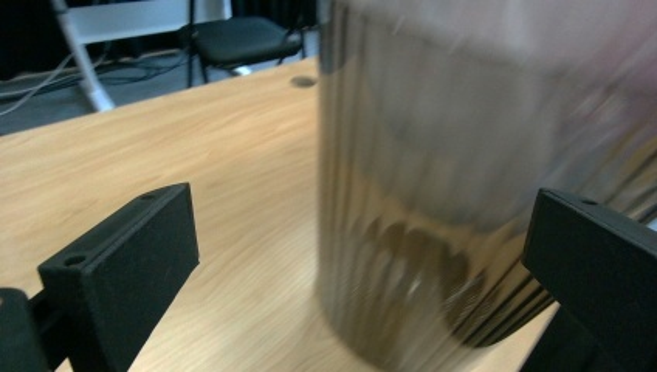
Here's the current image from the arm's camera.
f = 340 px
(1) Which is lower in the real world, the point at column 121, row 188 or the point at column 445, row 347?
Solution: The point at column 121, row 188
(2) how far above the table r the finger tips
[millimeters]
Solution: About 203 millimetres
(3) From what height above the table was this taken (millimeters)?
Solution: About 283 millimetres
